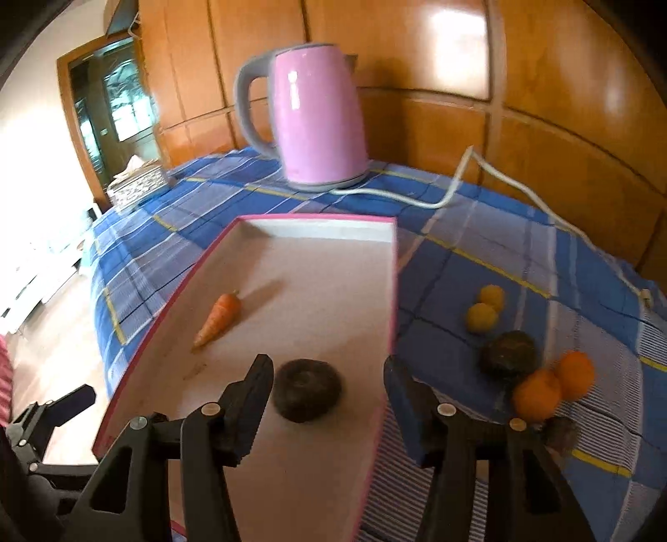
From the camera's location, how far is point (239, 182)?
1.563ft

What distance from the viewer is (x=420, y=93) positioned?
0.336 m

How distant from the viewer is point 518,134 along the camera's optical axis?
0.272m

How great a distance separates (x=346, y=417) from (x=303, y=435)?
2.9cm

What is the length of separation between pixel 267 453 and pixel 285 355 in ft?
0.246

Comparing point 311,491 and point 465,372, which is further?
point 465,372

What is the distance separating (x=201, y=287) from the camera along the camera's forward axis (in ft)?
0.788

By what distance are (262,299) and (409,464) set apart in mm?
179

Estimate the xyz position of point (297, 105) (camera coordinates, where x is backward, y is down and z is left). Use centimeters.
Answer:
(-29.0, -26.2, 4.2)

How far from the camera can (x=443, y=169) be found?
0.410 meters

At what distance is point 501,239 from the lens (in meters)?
0.267

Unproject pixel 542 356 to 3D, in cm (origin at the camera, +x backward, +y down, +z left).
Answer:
(-16.1, 5.7, -18.9)

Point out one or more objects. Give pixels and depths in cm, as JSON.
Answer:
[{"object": "pink-rimmed tray", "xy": [392, 267], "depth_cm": 20.6}, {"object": "dark round fruit", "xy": [307, 390], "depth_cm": 13.8}, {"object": "carrot", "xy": [219, 319], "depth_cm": 19.9}, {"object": "blue plaid tablecloth", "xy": [479, 233], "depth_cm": 27.9}, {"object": "pink electric kettle", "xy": [318, 116], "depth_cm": 30.1}]

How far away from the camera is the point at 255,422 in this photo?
0.279 feet

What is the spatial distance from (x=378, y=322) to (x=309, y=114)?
0.298 m

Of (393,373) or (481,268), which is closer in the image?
(393,373)

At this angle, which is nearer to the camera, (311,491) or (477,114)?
(311,491)

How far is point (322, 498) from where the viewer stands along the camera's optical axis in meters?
0.112
